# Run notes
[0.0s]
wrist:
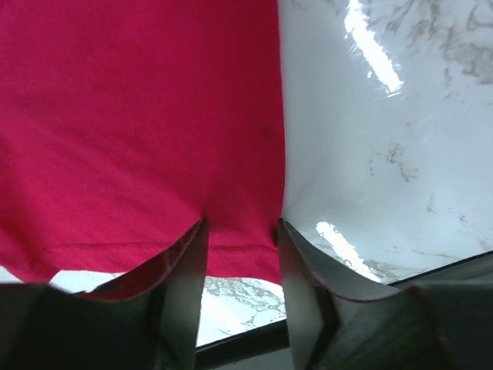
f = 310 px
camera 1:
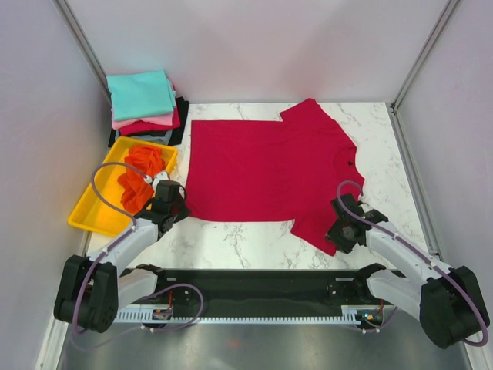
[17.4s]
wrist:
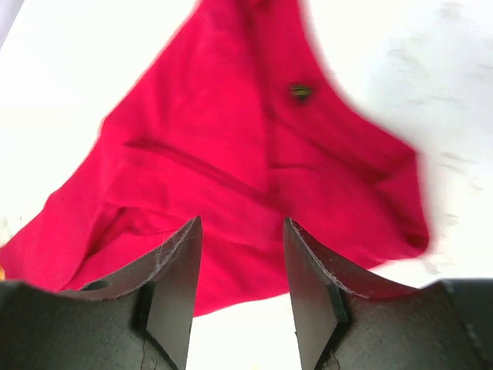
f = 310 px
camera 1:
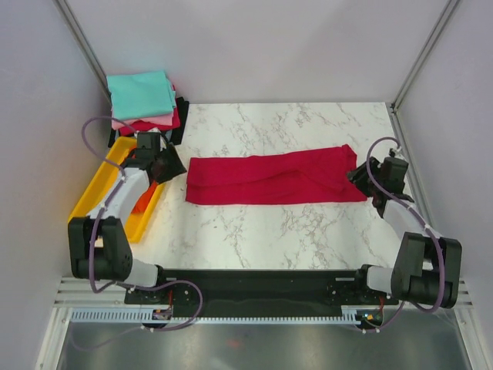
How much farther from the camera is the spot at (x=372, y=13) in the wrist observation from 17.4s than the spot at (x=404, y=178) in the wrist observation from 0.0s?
5.1 cm

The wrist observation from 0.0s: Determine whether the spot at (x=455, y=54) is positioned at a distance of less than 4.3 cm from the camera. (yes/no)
no

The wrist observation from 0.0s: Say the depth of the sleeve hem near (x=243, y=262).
16.2 cm

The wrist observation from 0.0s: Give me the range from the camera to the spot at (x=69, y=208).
16.2 cm

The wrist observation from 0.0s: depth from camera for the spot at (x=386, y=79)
10.6 cm

